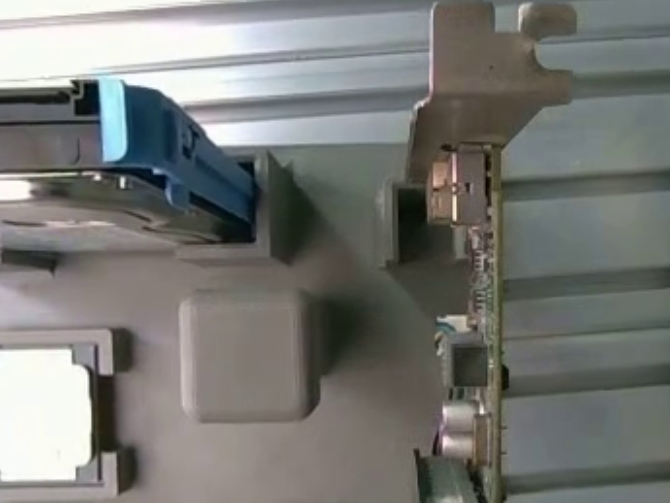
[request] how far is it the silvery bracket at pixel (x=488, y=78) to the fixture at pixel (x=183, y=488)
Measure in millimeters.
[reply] 233 millimeters
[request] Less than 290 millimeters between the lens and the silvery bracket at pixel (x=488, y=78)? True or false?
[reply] true
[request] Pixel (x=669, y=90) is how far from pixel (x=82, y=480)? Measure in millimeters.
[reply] 278 millimeters
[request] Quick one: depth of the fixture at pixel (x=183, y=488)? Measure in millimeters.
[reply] 306 millimeters
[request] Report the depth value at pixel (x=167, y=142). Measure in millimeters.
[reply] 166 millimeters
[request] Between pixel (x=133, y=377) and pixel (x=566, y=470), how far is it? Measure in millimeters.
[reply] 178 millimeters
